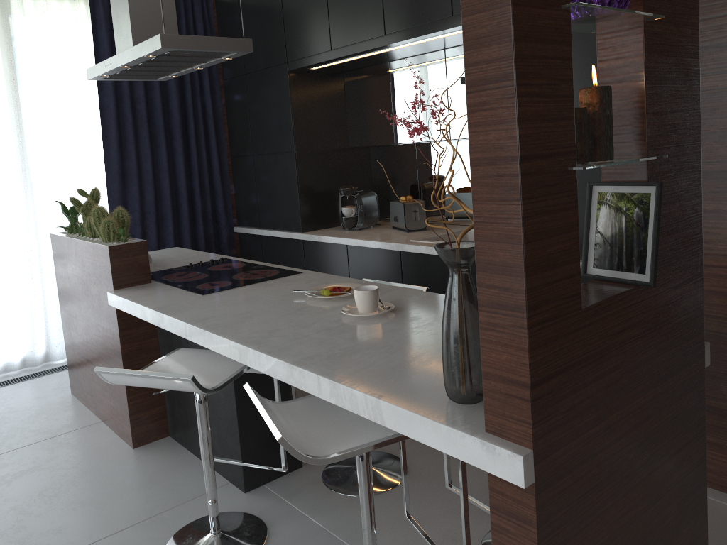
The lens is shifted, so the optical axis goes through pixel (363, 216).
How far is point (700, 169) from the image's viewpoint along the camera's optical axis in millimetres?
1522

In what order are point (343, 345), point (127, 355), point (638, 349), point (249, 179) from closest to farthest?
1. point (638, 349)
2. point (343, 345)
3. point (127, 355)
4. point (249, 179)

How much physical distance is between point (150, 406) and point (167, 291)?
2.12ft

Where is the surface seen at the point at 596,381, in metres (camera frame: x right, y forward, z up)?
(0.46, 1.25, -0.33)

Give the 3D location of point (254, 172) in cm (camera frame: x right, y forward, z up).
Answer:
(-83, 475, 33)

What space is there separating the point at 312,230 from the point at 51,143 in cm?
188

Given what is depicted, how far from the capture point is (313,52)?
399cm

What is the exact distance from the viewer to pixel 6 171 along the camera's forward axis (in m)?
4.14

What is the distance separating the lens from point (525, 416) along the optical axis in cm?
112

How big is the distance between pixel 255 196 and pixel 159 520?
9.09 feet

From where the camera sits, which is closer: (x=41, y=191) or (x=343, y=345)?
(x=343, y=345)

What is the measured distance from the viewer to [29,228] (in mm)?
4174

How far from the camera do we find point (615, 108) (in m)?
1.39

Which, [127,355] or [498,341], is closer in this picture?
[498,341]

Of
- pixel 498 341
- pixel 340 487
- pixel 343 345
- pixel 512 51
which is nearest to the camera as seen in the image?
pixel 512 51

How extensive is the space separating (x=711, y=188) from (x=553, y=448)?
4.55 feet

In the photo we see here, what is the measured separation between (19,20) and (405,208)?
283 centimetres

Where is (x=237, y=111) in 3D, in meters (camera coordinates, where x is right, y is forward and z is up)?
(-0.97, 4.83, 0.81)

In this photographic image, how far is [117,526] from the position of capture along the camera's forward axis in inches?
91.2

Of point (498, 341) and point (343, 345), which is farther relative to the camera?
point (343, 345)

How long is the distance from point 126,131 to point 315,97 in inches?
55.6

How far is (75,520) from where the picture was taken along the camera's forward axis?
237 cm

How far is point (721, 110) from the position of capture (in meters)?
2.08
